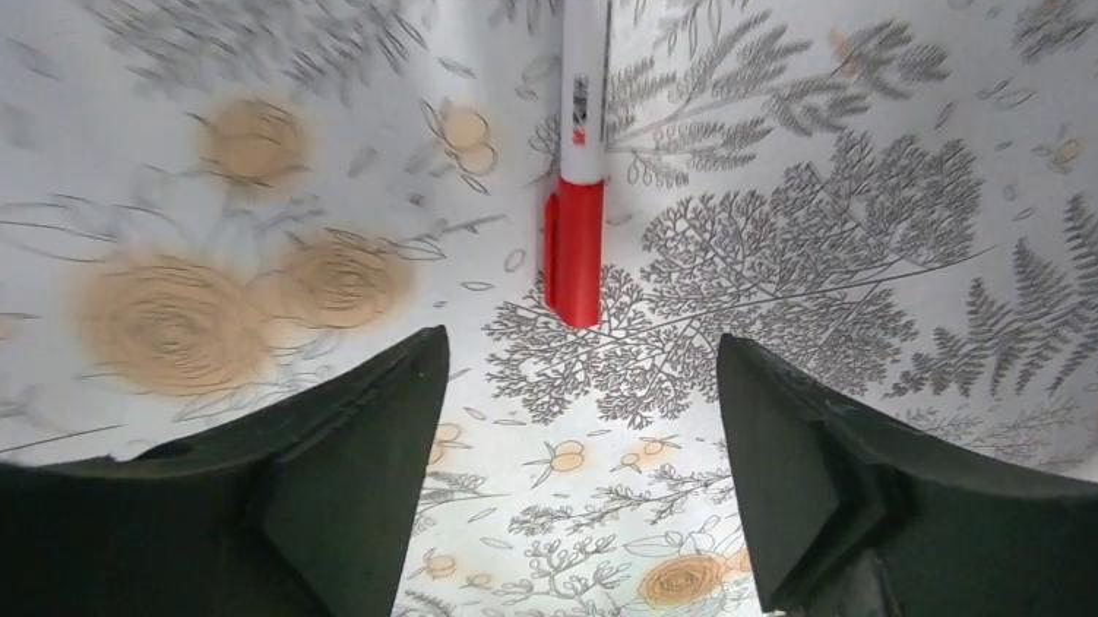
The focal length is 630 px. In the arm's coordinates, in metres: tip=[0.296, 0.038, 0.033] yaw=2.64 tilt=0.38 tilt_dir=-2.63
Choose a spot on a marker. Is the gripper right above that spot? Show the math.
Marker: pixel (573, 206)
Where the gripper would land: (563, 306)
Error right in the image: about 0.003 m
Error up in the image: about 0.027 m
Image right, in the arm's axes = (cos(yaw), sin(yaw)) = (cos(2.64), sin(2.64)) = (-0.877, 0.481)
Image up, in the arm's axes = (-sin(yaw), cos(yaw)) = (-0.481, -0.877)
Move = error right * image right + error up * image up = 0.003 * (-0.877, 0.481) + 0.027 * (-0.481, -0.877) = (-0.016, -0.022) m
New position = tip + move = (0.296, 0.038) + (-0.016, -0.022) = (0.280, 0.016) m
Distance to move = sqrt((-0.016)^2 + (-0.022)^2) = 0.027 m
Lined up (within 0.02 m)? 0.027 >= 0.02, so no
